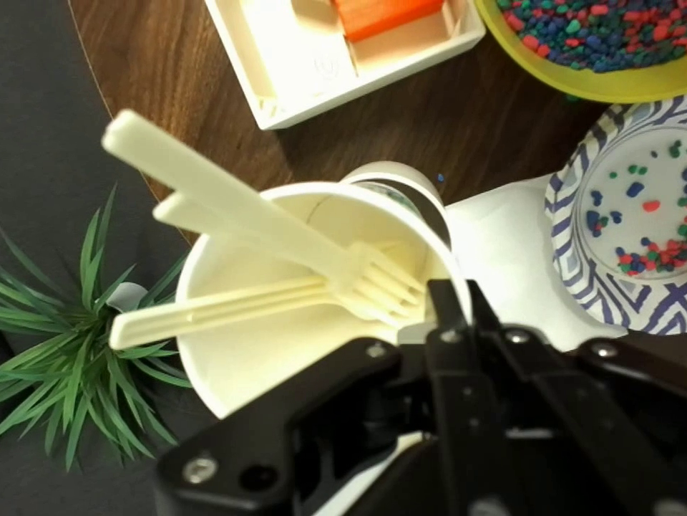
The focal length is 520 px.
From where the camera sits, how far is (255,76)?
313 mm

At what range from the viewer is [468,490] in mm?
72

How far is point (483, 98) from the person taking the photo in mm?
337

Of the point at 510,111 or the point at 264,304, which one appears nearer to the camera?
the point at 264,304

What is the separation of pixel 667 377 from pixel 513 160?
257 mm

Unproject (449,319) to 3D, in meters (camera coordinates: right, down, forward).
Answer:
(0.028, 0.016, 0.139)

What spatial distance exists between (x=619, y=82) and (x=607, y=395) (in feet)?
0.807

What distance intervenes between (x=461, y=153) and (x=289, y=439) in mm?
287

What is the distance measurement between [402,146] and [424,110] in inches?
1.06

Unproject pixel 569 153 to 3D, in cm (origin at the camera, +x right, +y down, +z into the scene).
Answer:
(14.8, -6.9, 34.1)

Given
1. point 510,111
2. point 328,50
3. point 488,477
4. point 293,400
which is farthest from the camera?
point 510,111

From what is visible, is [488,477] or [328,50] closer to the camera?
[488,477]

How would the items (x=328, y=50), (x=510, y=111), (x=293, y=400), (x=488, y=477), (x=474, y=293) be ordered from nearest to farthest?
(x=488, y=477)
(x=293, y=400)
(x=474, y=293)
(x=328, y=50)
(x=510, y=111)

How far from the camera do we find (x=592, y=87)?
0.277m

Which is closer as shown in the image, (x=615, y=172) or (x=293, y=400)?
(x=293, y=400)

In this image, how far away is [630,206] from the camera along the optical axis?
1.115 ft

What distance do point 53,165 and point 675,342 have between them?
106.3 centimetres

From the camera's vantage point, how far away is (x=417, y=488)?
0.273 ft

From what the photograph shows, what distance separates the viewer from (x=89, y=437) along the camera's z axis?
974 mm

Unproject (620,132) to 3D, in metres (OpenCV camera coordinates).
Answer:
(0.158, -0.071, 0.297)

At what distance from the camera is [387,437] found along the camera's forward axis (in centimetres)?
12.3

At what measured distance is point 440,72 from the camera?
33.6 cm

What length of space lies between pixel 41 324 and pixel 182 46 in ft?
2.406
